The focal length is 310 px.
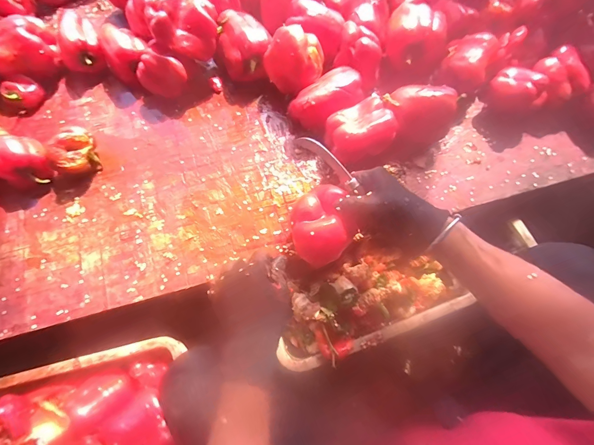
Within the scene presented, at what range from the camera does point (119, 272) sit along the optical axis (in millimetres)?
471

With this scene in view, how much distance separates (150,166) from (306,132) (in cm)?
27.4

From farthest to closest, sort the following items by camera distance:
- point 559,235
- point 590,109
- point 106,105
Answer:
point 559,235 → point 106,105 → point 590,109

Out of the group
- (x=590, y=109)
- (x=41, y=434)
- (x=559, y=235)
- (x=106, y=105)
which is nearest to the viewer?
(x=41, y=434)

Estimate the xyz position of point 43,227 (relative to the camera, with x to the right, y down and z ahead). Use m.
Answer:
(-0.408, 0.009, 0.496)

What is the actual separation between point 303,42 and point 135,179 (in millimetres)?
355

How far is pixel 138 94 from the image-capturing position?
23.48 inches

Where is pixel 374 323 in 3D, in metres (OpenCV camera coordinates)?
(0.123, 0.159, 0.486)

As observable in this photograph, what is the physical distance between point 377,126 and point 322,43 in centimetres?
20.8

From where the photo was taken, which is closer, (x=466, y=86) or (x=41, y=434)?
(x=41, y=434)

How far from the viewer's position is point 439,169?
0.51 meters

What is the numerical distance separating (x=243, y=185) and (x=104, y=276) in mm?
254

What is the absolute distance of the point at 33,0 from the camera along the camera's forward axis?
2.084 feet

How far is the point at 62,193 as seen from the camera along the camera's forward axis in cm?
51.5

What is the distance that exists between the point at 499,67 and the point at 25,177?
0.79 metres

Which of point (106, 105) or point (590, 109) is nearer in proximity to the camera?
point (590, 109)

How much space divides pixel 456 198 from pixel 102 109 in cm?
64.5

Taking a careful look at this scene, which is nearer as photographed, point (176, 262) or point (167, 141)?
point (176, 262)

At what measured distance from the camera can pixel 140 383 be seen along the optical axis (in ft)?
1.60

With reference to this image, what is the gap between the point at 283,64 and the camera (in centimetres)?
49.4

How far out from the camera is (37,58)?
55.4cm

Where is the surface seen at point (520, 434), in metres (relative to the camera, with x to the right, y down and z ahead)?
(0.184, 0.174, 0.253)

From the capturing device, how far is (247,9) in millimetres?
610
